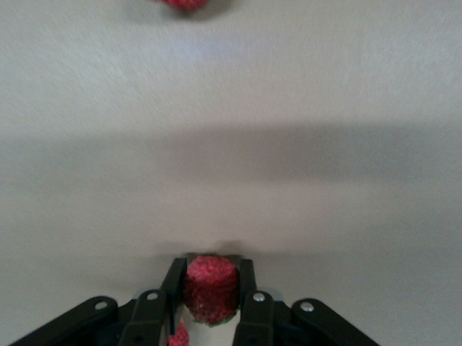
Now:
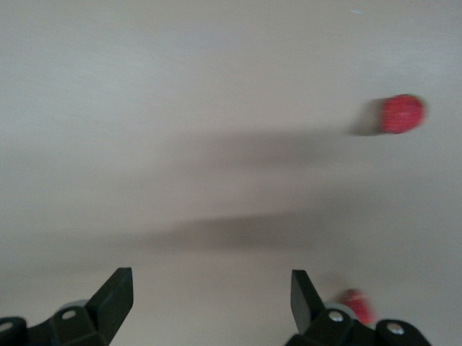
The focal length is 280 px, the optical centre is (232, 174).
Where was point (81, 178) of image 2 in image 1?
out of view
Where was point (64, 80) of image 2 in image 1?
out of view
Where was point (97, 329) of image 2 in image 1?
on the gripper
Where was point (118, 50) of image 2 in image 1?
out of view
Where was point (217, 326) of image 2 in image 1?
out of view
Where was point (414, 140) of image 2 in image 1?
[228, 42]
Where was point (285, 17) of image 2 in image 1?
out of view
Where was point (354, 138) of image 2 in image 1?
[112, 35]
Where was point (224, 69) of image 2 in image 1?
out of view
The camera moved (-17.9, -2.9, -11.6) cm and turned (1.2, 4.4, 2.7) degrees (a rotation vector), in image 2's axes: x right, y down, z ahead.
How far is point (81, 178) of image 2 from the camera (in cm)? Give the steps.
Same point in image 1: out of view, so can't triangulate
Estimated depth ≈ 24.4 cm
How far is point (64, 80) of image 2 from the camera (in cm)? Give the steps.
Same point in image 1: out of view, so can't triangulate
Estimated depth ≈ 22.6 cm
